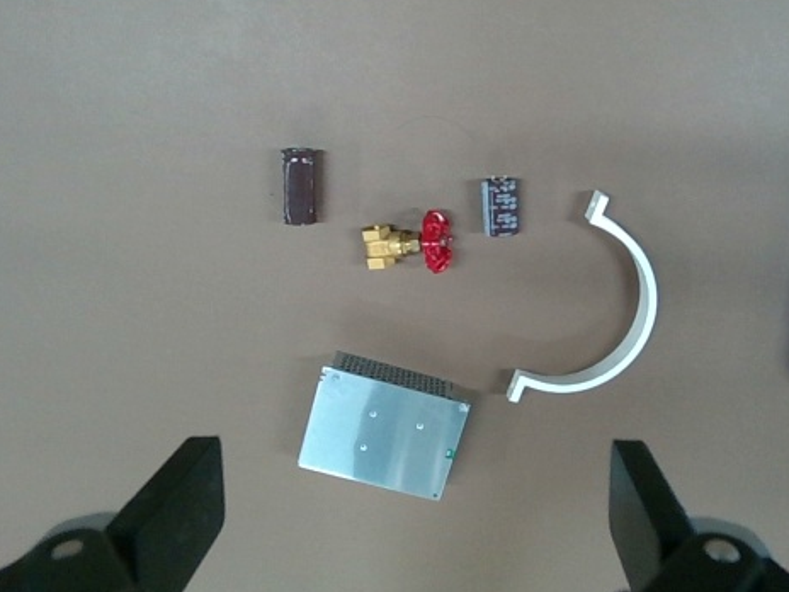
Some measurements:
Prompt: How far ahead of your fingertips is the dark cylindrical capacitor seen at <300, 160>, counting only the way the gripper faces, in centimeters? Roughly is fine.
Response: 38 centimeters

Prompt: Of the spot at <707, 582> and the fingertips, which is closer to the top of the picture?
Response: The fingertips

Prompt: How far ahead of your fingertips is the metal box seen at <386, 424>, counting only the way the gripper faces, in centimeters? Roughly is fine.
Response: 39 centimeters

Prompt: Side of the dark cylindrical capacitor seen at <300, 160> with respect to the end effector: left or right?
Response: Left

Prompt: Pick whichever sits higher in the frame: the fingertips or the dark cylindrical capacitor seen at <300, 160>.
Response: The dark cylindrical capacitor seen at <300, 160>

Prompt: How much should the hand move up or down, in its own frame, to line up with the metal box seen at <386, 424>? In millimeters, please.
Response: 143 millimeters down

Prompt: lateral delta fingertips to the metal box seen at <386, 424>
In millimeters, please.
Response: 52 millimeters left

